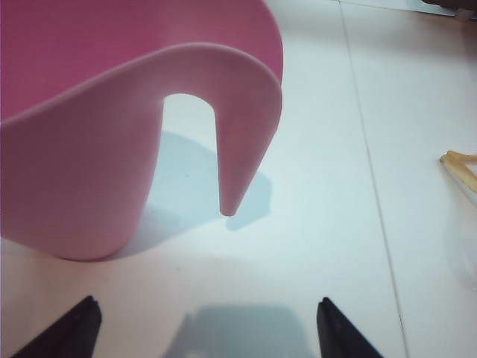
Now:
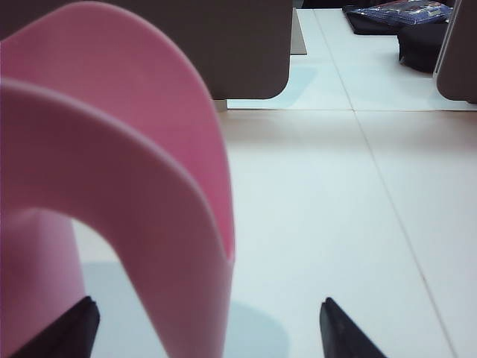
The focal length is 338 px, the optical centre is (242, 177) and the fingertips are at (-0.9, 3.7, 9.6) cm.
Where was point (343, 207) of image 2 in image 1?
[318, 96]
